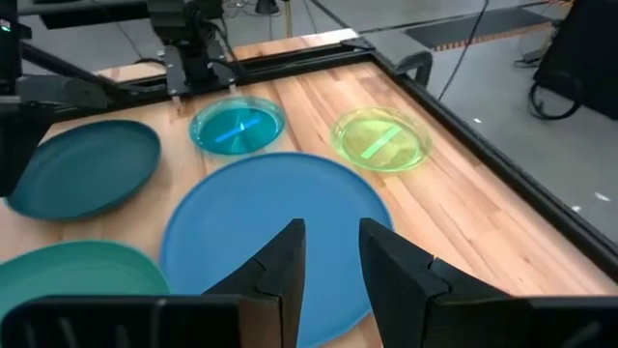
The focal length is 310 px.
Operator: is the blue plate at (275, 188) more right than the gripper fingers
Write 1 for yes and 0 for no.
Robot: 0
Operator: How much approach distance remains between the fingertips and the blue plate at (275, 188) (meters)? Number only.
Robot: 0.291
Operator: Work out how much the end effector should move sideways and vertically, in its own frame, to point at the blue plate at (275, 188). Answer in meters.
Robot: left by 0.053; down by 0.107
